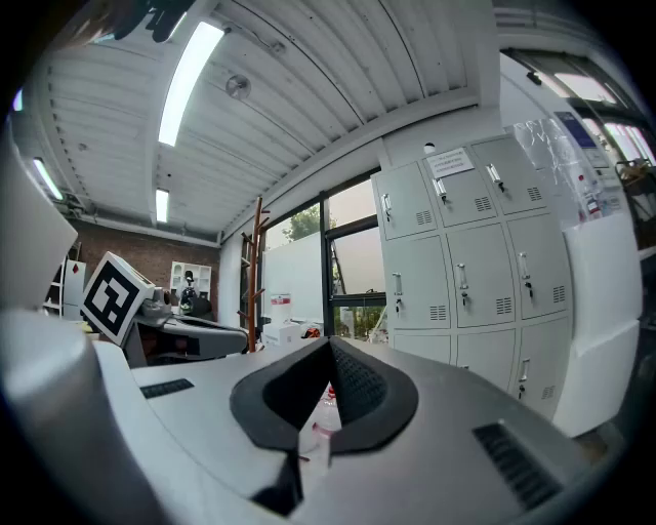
depth at the point at <248, 124> (m) = 1.3
the lockers at <472, 267> depth estimate (m) = 0.5
